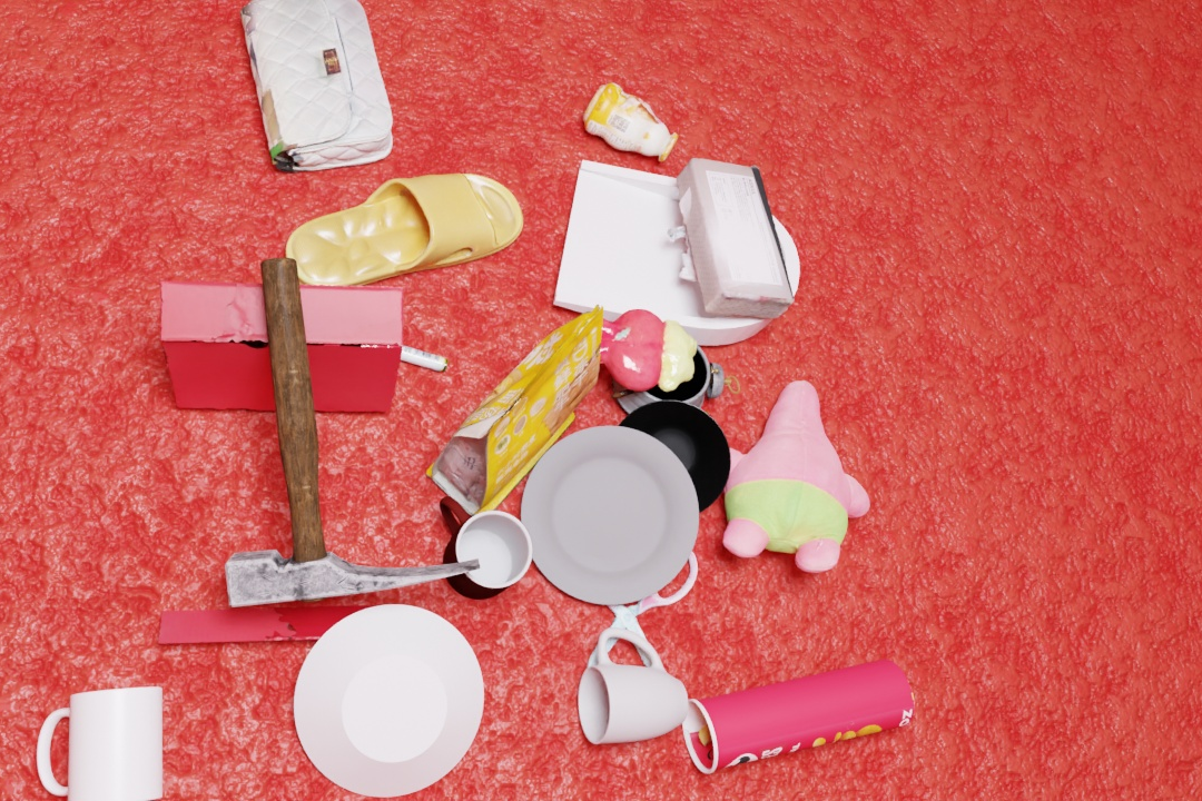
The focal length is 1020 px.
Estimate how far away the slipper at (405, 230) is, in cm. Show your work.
Opposite edges: (285, 252), (518, 203)
Physical size across the view: about 25.0 cm
Size in pixels = sqrt((518 - 285)^2 + (252 - 203)^2) = 238 px
Distance from the camera = focal length * physical size / size in pixels = 1020 * 25.0 / 238 = 107.1 cm
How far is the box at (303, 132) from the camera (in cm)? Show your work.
Opposite edges: (270, 0), (270, 410)
Physical size across the view: about 38.2 cm
Size in pixels = 410 - 0 = 410 px
Distance from the camera = focal length * physical size / size in pixels = 1020 * 38.2 / 410 = 95.0 cm
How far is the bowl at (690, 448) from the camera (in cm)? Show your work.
Opposite edges: (641, 406), (722, 493)
Physical size across the view: about 12.3 cm
Size in pixels = sqrt((722 - 641)^2 + (493 - 406)^2) = 119 px
Distance from the camera = focal length * physical size / size in pixels = 1020 * 12.3 / 119 = 105.4 cm
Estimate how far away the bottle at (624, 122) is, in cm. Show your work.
Opposite edges: (590, 100), (671, 150)
Physical size across the view: about 11.1 cm
Size in pixels = sqrt((671 - 590)^2 + (150 - 100)^2) = 95 px
Distance from the camera = focal length * physical size / size in pixels = 1020 * 11.1 / 95 = 119.2 cm
